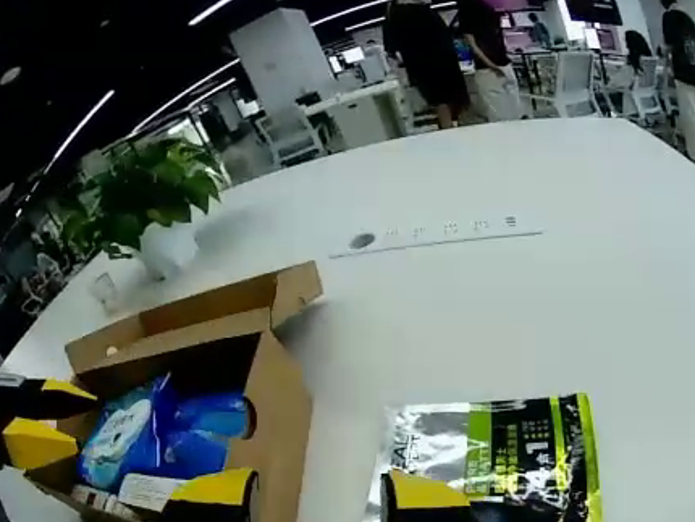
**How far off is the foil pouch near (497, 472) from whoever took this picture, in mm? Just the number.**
177

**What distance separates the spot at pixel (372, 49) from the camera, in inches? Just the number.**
203.5

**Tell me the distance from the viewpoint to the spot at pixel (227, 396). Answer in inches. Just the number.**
9.4

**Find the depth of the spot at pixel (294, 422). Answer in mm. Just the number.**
236

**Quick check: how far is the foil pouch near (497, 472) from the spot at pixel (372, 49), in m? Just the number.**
6.335

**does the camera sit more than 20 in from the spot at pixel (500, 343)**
No.

